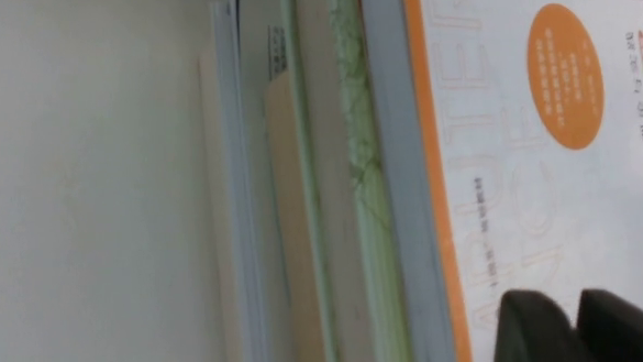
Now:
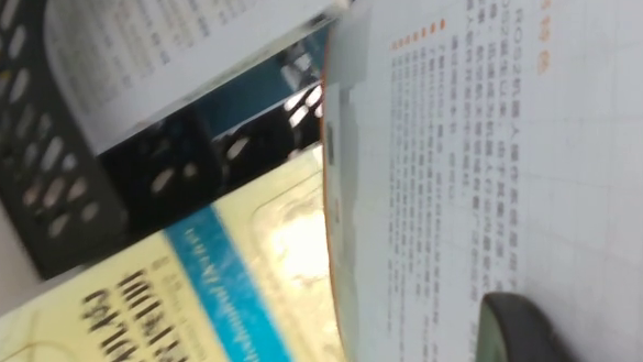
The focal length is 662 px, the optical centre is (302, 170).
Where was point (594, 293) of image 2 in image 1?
moved
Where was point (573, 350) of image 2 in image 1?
on the gripper
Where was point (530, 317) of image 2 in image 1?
on the gripper
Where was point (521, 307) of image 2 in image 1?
on the gripper
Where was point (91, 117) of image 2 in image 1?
out of view
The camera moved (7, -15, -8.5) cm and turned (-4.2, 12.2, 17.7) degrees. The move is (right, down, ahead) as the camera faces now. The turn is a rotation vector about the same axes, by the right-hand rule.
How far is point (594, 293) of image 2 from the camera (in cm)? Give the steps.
In image 1: it moved, so can't triangulate
Depth by eye ≈ 8.8 cm
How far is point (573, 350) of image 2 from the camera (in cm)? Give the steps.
In image 1: it moves with the camera, so can't triangulate
Depth by eye ≈ 9.2 cm
